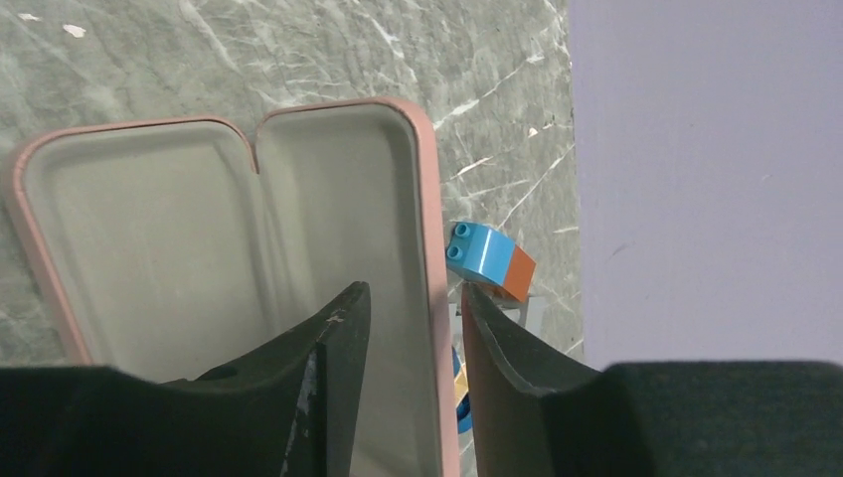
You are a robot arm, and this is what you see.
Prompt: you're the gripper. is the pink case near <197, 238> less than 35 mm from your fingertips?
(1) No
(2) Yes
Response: 1

